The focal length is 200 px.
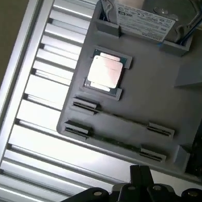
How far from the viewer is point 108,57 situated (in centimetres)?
28.3

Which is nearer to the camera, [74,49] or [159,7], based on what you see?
[159,7]

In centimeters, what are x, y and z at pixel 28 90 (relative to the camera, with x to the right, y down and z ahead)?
(-10.9, -1.7, 31.8)

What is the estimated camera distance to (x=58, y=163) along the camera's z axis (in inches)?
12.52

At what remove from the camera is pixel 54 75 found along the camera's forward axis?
0.314 m

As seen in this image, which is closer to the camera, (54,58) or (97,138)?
(97,138)

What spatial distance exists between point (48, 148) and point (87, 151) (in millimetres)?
59

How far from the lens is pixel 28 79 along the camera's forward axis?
1.050 ft

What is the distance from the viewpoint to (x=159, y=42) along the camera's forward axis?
10.59 inches

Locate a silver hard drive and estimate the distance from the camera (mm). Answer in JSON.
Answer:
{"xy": [155, 5], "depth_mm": 173}

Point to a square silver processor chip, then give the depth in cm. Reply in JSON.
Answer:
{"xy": [104, 71], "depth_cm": 28.2}

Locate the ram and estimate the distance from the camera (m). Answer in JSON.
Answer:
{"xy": [121, 119], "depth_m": 0.270}

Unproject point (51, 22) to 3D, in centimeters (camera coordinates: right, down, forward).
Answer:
(-7.5, -11.9, 31.6)

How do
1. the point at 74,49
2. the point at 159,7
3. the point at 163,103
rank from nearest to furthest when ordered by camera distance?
the point at 159,7, the point at 163,103, the point at 74,49

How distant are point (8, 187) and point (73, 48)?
0.760 ft

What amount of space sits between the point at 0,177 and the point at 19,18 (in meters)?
1.170

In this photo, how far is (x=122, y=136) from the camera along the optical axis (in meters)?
0.294

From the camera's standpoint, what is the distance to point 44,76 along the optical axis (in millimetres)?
318

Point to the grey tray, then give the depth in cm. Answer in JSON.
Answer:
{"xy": [165, 97], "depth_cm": 28.5}

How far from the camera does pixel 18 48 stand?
317 millimetres

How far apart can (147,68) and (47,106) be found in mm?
159
